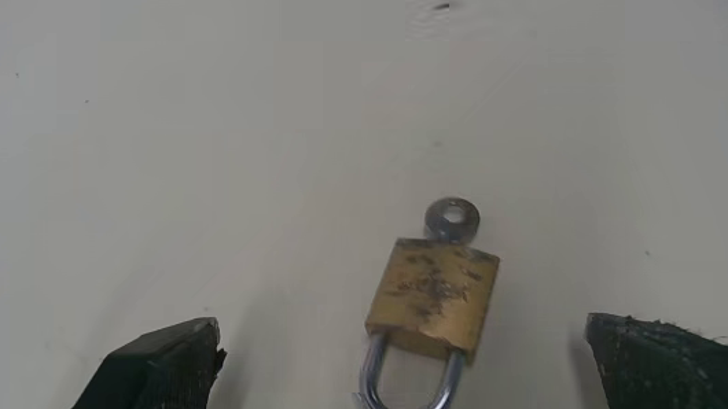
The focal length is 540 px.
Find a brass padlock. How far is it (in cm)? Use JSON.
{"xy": [430, 304], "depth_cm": 10.9}
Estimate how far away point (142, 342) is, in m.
0.083
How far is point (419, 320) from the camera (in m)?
0.107
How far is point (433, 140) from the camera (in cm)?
14.2
